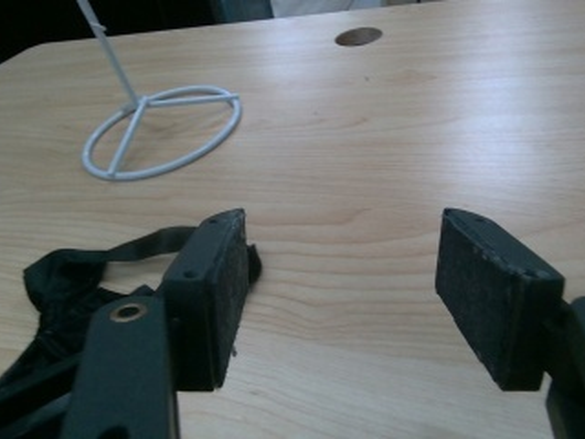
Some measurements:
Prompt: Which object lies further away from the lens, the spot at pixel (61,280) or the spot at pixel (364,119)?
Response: The spot at pixel (364,119)

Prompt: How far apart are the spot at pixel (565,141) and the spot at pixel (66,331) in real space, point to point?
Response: 0.289 m

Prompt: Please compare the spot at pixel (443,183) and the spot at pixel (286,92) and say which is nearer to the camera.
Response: The spot at pixel (443,183)

